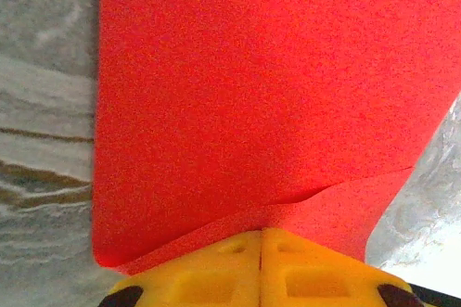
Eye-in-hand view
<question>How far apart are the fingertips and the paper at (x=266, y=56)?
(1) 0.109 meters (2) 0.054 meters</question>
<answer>(2) 0.054 meters</answer>
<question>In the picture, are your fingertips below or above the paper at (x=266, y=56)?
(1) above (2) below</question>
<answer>(2) below</answer>
